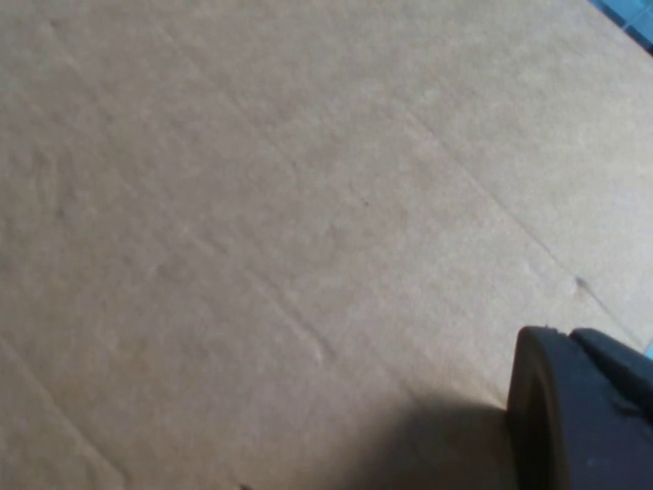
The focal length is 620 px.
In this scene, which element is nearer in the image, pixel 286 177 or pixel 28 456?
pixel 28 456

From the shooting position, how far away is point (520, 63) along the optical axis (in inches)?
10.73

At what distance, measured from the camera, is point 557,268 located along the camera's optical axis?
0.707 ft

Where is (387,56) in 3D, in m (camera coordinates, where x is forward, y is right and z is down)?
(0.246, 0.027, -0.078)

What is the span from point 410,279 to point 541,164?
84mm

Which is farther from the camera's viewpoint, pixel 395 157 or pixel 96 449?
pixel 395 157

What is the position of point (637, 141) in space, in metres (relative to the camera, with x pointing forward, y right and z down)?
(0.269, 0.137, -0.048)

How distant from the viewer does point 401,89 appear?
9.40 inches

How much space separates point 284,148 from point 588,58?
17.2 centimetres

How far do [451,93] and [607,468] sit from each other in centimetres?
19.6

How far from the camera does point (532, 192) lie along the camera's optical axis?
0.231m

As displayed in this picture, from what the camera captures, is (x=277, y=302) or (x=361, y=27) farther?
(x=361, y=27)

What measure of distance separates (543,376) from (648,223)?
17.1 cm

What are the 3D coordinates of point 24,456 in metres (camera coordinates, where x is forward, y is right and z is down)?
(0.137, -0.065, 0.045)

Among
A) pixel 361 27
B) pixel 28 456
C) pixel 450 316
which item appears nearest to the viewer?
pixel 28 456

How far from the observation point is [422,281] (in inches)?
7.72

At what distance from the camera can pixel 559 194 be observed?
0.772 ft

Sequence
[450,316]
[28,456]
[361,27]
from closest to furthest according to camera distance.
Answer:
[28,456], [450,316], [361,27]

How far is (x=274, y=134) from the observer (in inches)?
8.16

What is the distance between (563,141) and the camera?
0.829ft

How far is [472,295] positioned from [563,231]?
52mm

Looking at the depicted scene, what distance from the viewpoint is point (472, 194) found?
22.2 centimetres
